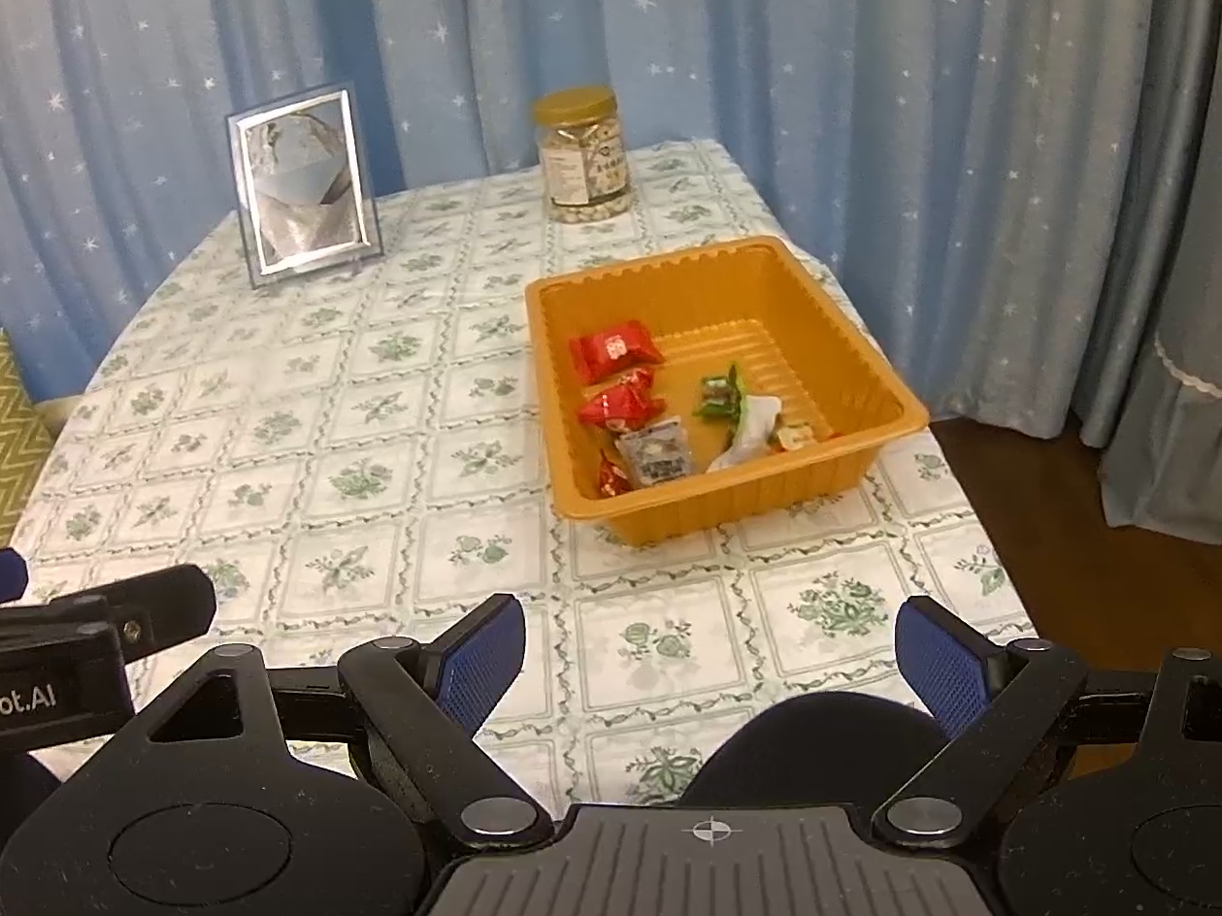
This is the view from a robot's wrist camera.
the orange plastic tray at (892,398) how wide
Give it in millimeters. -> 219
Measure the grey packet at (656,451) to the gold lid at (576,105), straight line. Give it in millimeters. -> 474
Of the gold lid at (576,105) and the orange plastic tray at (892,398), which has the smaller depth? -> orange plastic tray
